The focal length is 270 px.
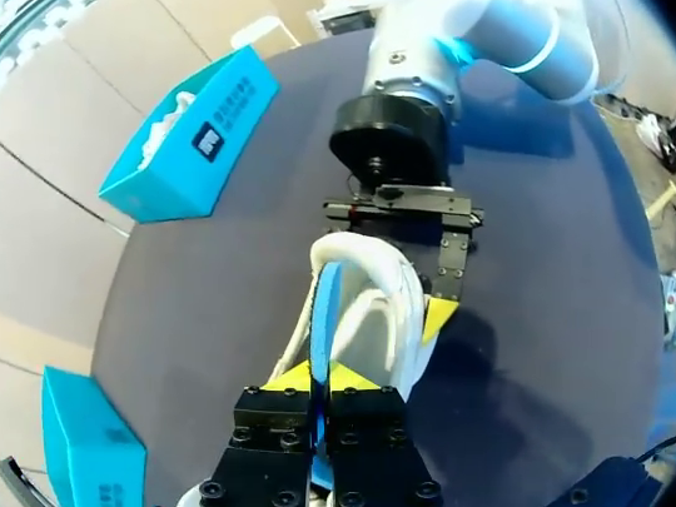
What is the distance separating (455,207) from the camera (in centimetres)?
17.0

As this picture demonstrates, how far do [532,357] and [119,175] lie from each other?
2.495ft

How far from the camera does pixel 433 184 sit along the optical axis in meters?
0.182

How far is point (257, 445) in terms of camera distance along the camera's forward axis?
0.062 meters

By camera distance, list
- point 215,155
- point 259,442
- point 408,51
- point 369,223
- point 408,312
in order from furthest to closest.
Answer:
point 215,155, point 369,223, point 408,51, point 408,312, point 259,442

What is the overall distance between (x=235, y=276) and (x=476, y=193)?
11.82 inches

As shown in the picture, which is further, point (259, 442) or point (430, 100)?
point (430, 100)

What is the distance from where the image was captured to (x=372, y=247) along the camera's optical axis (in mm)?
129

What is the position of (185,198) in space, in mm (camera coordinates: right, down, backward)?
(-228, -85, -347)

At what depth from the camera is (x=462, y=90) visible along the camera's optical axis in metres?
0.324

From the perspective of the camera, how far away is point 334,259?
135mm

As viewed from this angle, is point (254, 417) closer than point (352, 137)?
Yes

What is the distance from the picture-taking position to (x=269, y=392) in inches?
3.28

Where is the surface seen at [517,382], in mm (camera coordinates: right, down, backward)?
(153, 106, -165)

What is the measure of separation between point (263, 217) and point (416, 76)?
0.837 ft

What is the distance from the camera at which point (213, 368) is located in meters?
0.271

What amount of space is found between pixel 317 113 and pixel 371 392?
1.448 feet

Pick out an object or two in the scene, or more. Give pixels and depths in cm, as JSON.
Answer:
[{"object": "thin blue insole", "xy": [322, 318], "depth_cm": 10.2}]
